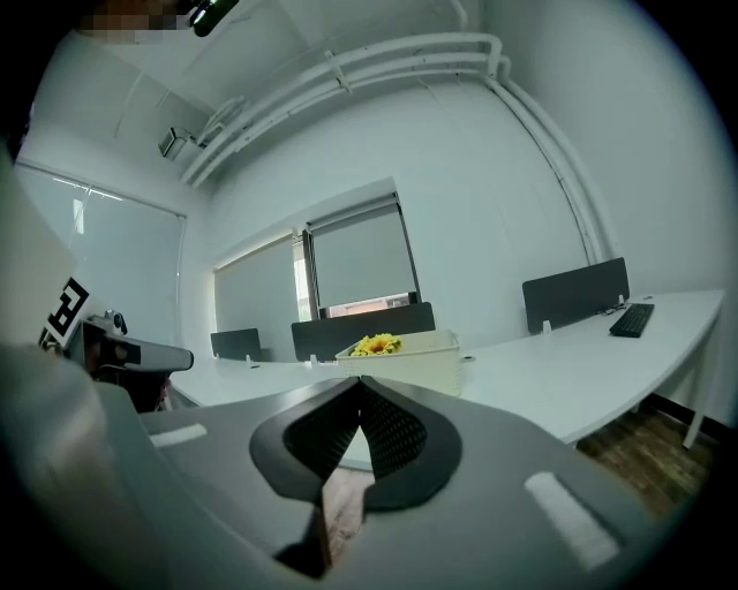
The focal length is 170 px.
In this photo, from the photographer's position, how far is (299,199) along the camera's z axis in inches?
44.24

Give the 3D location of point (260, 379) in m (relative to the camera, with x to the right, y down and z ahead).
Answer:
(-0.523, 0.430, 0.730)

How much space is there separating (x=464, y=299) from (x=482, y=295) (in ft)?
0.315

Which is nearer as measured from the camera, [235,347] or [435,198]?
[435,198]

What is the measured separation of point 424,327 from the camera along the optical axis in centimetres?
74.6

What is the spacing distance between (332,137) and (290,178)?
0.469 metres

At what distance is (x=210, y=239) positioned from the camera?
4.985 ft

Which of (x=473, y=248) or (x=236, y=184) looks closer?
(x=473, y=248)

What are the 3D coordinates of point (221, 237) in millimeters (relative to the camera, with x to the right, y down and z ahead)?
(-1456, -551, 1426)

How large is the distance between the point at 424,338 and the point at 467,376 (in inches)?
7.90

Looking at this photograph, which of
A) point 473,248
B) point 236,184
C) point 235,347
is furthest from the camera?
point 236,184

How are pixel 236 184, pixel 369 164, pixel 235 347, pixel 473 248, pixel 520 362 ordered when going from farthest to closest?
pixel 236 184
pixel 235 347
pixel 369 164
pixel 473 248
pixel 520 362

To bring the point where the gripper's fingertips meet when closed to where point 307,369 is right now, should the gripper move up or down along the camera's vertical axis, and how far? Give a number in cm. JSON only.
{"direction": "down", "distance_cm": 34.9}

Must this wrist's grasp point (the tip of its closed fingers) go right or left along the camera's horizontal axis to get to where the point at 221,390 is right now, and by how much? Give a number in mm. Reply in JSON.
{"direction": "left", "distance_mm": 637}

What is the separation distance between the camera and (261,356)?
108.7 centimetres

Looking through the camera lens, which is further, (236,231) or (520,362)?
(236,231)

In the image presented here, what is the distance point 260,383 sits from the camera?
68.4 cm

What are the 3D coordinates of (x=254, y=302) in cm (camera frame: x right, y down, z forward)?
(-97.3, 8.8, 136.6)

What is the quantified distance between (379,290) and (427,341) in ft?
1.798

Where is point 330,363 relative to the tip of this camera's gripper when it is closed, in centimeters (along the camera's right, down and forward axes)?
(-18.5, 32.8, 78.0)

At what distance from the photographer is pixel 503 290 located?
0.735 metres

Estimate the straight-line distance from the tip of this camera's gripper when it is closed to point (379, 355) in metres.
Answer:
0.348

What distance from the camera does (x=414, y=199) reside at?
0.883 m

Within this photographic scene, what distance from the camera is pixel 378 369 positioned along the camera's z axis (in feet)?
1.431

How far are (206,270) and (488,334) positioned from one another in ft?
8.524

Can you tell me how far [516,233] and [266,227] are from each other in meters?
1.636

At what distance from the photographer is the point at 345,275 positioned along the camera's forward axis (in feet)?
3.892
